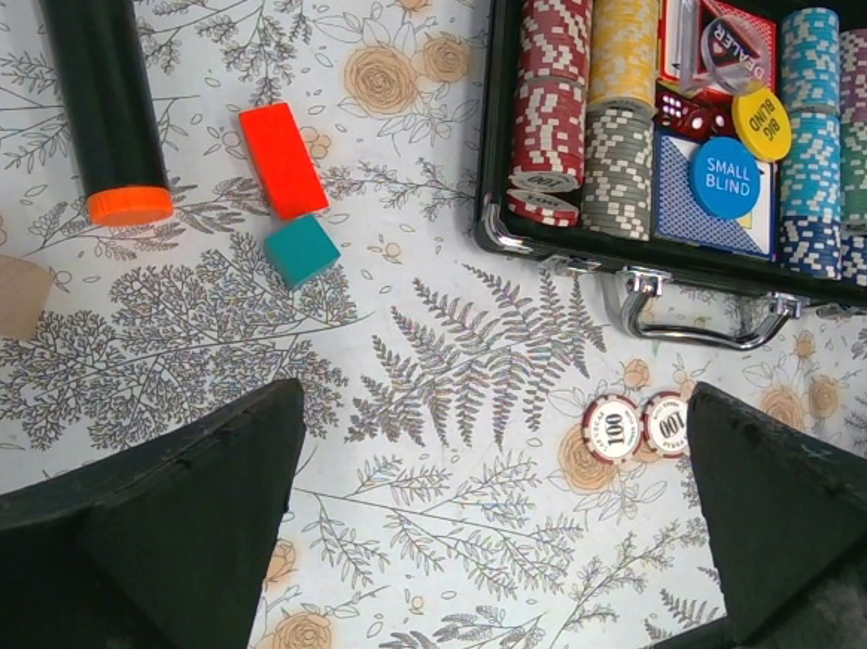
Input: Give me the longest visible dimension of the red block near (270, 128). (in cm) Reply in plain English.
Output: A ruler laid along the red block near (270, 128) would read about 5.4 centimetres.
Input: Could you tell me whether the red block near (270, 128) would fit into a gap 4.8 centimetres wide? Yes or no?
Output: Yes
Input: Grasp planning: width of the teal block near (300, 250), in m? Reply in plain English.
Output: To grasp the teal block near (300, 250), the gripper must open about 0.028 metres.
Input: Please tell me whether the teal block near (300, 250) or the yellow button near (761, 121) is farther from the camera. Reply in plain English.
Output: Of the teal block near (300, 250) and the yellow button near (761, 121), the one with the larger depth is the yellow button.
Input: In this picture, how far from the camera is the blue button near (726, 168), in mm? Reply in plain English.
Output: The camera is separated from the blue button near (726, 168) by 383 millimetres.
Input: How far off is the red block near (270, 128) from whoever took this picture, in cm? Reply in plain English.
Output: Looking through the camera, the red block near (270, 128) is about 30.2 centimetres away.
